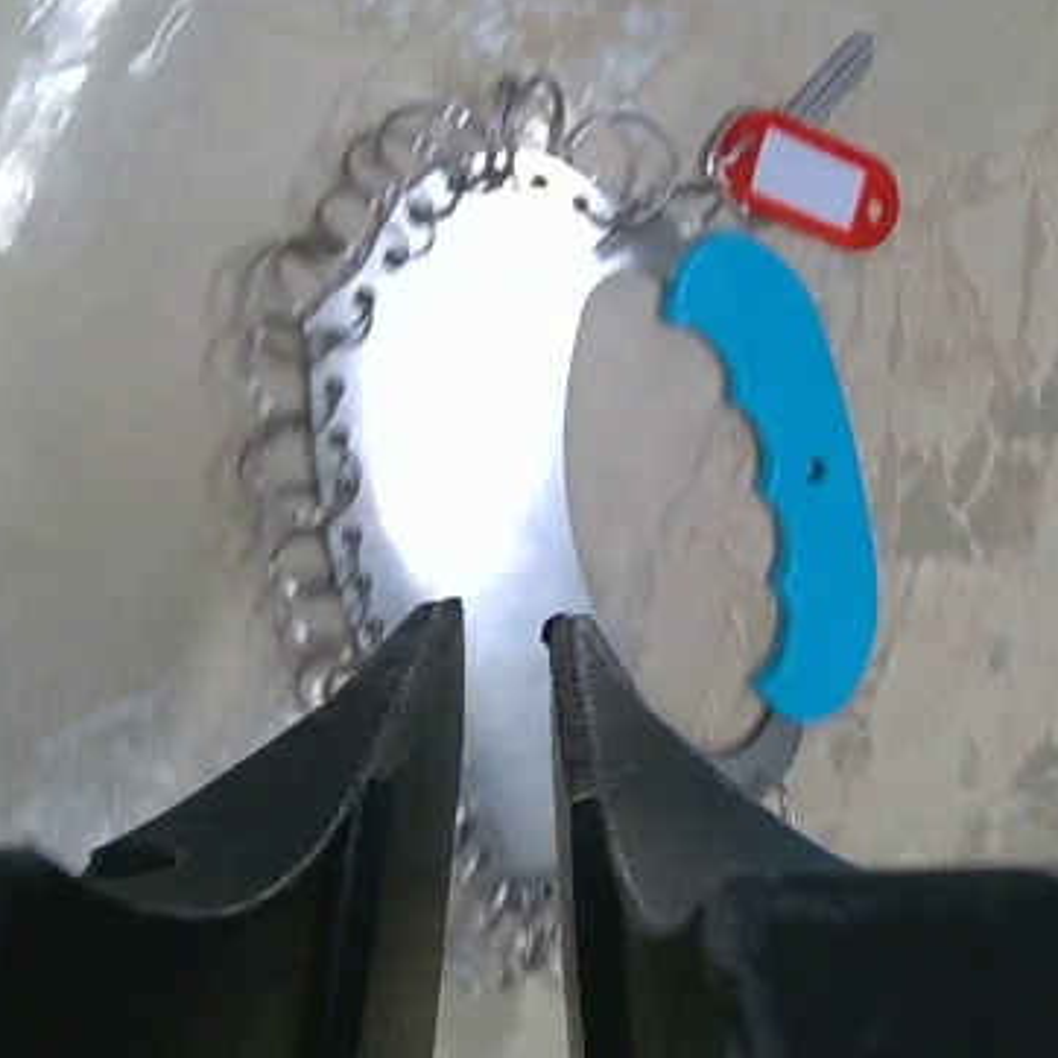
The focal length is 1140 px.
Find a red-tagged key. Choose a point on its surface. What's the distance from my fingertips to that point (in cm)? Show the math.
Where the fingertips would meet: pixel (505, 630), depth ≈ 14.8 cm
Red-tagged key: pixel (799, 176), depth ≈ 25.3 cm
Forward = object depth − fingertip depth = 25.3 − 14.8 = 10.5 cm
Right of the fingertips ≈ 5.9 cm
Down from the fingertips ≈ -8.3 cm
Straight-line distance = √(forward² + right² + down²) = √(10.5² + 5.9² + (-8.3)²) = 14.6 cm
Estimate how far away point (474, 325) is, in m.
0.231
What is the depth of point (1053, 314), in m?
0.292
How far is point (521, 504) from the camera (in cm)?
24.0
